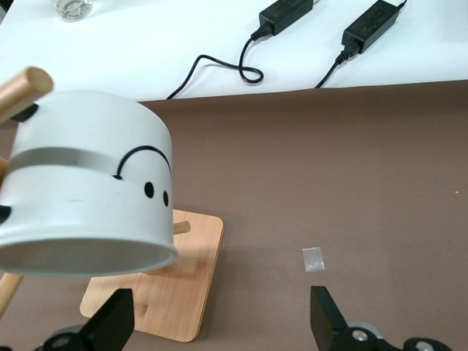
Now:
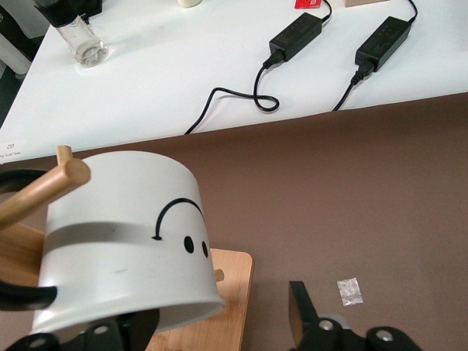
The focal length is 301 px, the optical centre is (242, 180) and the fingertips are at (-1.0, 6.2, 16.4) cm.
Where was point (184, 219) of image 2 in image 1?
[149, 166]
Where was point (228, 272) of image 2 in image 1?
[198, 234]
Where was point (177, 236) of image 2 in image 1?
[138, 180]
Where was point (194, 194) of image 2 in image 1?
[164, 145]
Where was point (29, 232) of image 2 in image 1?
out of view
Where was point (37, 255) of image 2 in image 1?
out of view
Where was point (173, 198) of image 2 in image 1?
[141, 144]
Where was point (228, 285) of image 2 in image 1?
[197, 246]
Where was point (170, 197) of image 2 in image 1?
[138, 143]
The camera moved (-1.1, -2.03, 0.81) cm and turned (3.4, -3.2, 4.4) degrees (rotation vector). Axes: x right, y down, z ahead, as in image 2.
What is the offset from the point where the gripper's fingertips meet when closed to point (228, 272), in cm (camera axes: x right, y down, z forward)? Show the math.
Match in image 1: (198, 234)
Lens distortion: small
Corrected for the turn = (198, 234) rotated by (-3.4, 3.2, -4.4) degrees = (220, 255)
Parallax in y = 255 - 272 = -17 px
Pixels from centre = 255 - 180 = 75 px
Depth = (focal length * move down - pixels from centre * move ahead) / parallax = (301 * (-2.03) - 75 * 0.81) / (-17) = (-611.03 - 60.75) / (-17) = -671.78 / (-17) = 39.5 cm
Right of the camera = (x - centre x) * depth / focal length = (228 - 242) * 39.5 / 301 = -1.8 cm
Down from the camera = (y - centre y) * depth / focal length = (272 - 180) * 39.5 / 301 = 12.1 cm
From the fingertips = (right, down, depth) - fingertips = (-1.8, 12.1, 39.5) - (-1.0, 6.2, 16.4) = (-0.8, 5.9, 23.1) cm
Between the fingers? no
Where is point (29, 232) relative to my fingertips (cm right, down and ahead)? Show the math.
Match in image 1: out of view, so can't triangulate
Estimated depth: about 15.4 cm
Right of the camera: about -11.1 cm
Down from the camera: about 2.6 cm
From the fingertips = (right, down, depth) - fingertips = (-11.1, 2.6, 15.4) - (-1.0, 6.2, 16.4) = (-10.1, -3.6, -1.0) cm
Between the fingers? no
